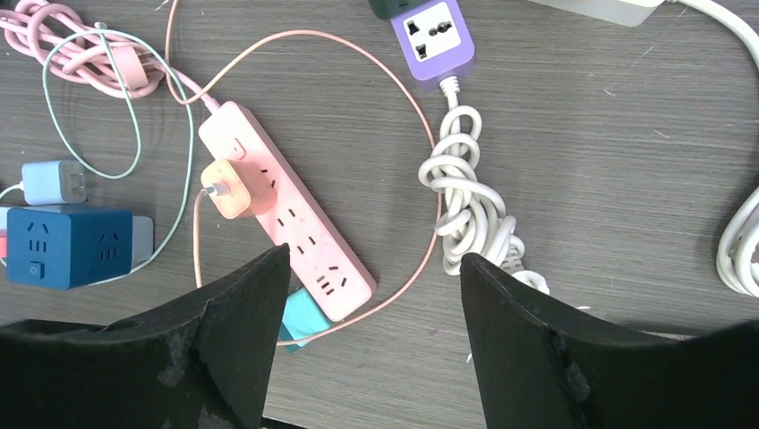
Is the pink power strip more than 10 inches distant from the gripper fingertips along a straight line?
No
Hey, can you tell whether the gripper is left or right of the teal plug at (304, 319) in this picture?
right
